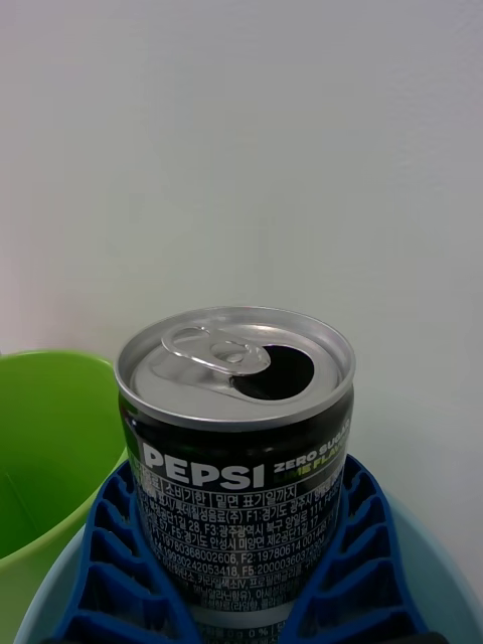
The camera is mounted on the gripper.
Operator: Need the closer of point (33, 18) and point (429, 31) to the camera.
Robot: Should be point (429, 31).
Operator: Hey, which is nearer the camera, point (394, 438) or point (464, 313)?
Robot: It looks like point (464, 313) is nearer.
Operator: depth of point (173, 156)
In centimeters, please. No need to be exact.
Robot: Maybe 26cm.
Operator: If you measured straight from point (226, 160) to point (464, 313) with a ruler, what would you get in centimeters? No need to be exact.
Robot: About 16cm, straight-line.
Operator: Point (371, 323) — depth in centimeters? No need to be exact.
Robot: Roughly 24cm from the viewpoint.
